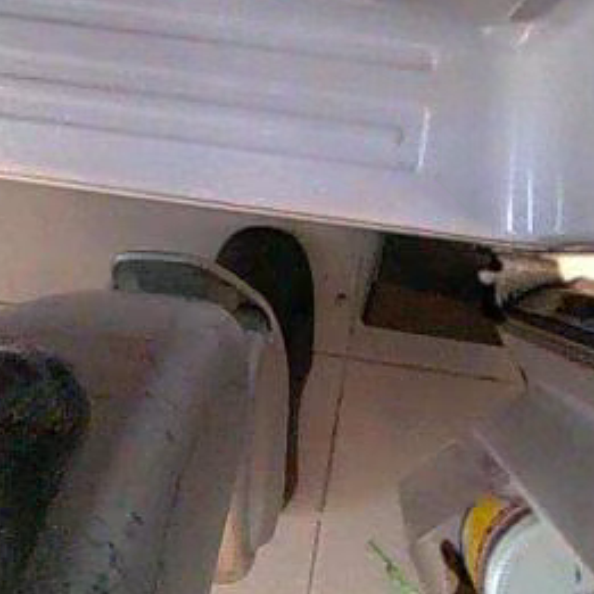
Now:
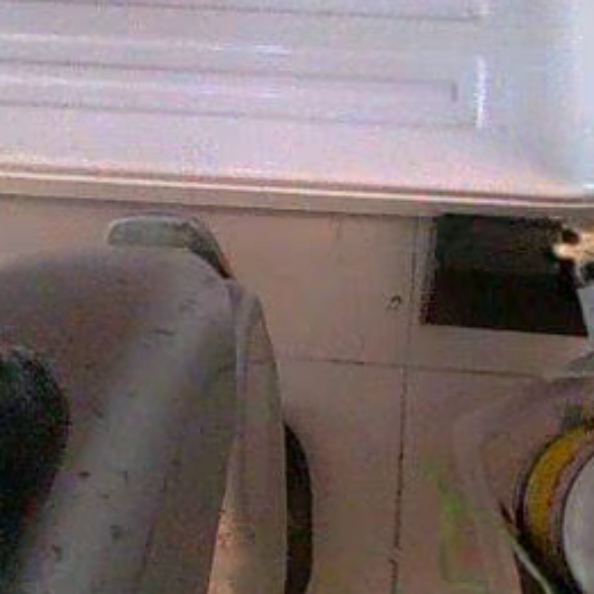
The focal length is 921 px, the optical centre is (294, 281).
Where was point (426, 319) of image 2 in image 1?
[367, 318]
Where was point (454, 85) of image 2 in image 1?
[399, 129]
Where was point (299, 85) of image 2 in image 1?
[260, 123]
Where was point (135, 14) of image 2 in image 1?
[114, 47]
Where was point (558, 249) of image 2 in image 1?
[483, 275]
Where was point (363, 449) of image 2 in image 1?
[307, 417]
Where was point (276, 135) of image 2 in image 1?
[237, 167]
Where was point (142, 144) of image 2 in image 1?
[116, 167]
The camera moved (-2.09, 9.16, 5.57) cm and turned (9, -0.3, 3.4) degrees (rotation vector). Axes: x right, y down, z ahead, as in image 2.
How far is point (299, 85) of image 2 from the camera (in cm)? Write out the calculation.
In image 1: (260, 123)
Lens distortion: small
With the camera's turn undone = (260, 123) rotated by (-9, 0.3, -3.4) degrees = (260, 271)
Disparity in y = 271 - 85 = 186 px
Pixels from centre = 271 - 281 = -10 px
Depth = (focal length · move down - pixels from centre · move ahead) / disparity = (921 · 9.16 - (-10) · 5.57) / 186 = (8436.36 - (-55.7)) / 186 = 8492.06 / 186 = 45.7 cm
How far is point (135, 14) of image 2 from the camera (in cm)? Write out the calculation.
In image 1: (114, 47)
Lens distortion: small
With the camera's turn undone = (114, 47) rotated by (-9, 0.3, -3.4) degrees = (115, 207)
Disparity in y = 207 - 14 = 193 px
Pixels from centre = 207 - 281 = -74 px
Depth = (focal length · move down - pixels from centre · move ahead) / disparity = (921 · 9.16 - (-74) · 5.57) / 193 = (8436.36 - (-412.18)) / 193 = 8848.54 / 193 = 45.8 cm
